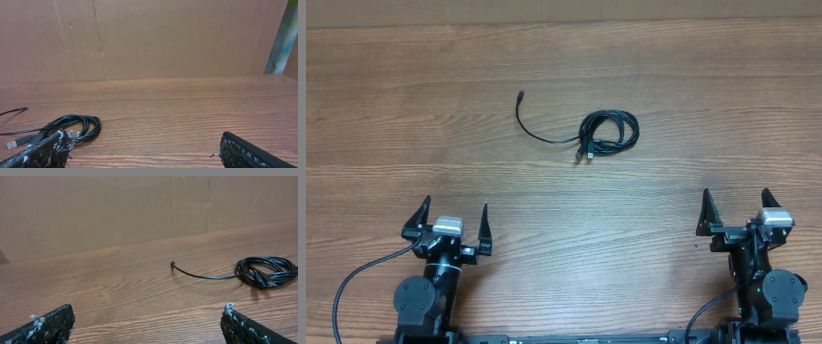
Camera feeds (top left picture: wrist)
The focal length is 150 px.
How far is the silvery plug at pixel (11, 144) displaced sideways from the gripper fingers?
30.4 centimeters to the left
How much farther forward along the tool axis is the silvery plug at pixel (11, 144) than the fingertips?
17.2 centimeters
